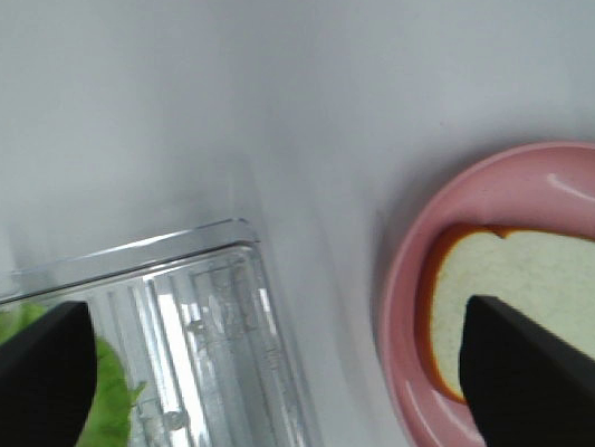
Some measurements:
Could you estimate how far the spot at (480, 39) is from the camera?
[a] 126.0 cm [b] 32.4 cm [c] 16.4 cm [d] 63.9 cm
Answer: b
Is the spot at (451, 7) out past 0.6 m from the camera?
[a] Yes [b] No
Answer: b
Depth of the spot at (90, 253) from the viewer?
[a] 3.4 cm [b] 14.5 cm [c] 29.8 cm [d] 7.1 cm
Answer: c
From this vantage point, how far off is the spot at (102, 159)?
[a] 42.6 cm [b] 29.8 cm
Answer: b
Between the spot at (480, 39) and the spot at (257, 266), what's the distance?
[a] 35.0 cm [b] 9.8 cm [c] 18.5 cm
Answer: c
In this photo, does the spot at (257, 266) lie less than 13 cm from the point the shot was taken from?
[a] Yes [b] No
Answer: b
